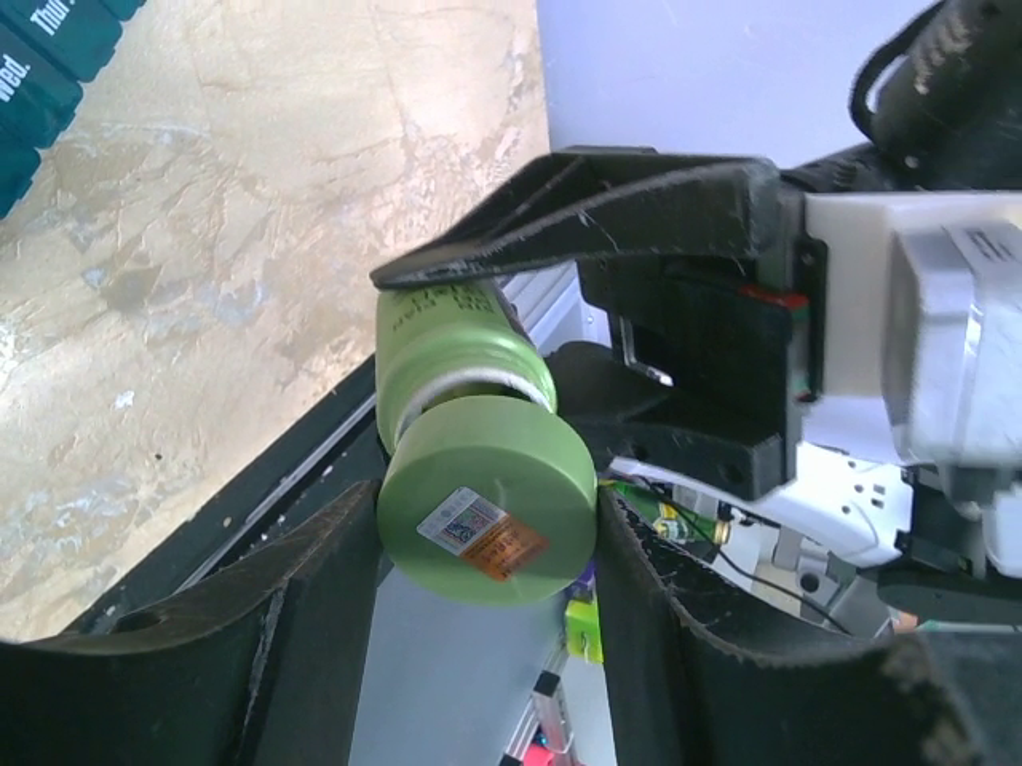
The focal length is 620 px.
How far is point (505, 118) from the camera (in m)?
0.523
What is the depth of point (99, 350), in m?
0.256
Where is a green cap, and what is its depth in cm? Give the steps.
Position in the image: (499, 450)
Endpoints: (379, 500), (594, 500)
Span in pixels = 594 - 379 = 215 px
Actual span ~ 4.6 cm
Depth = focal length * actual span / span in pixels = 620 * 4.6 / 215 = 13.3 cm
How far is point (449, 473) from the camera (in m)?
0.130
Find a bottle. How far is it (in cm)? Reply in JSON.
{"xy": [487, 493], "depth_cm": 13.2}
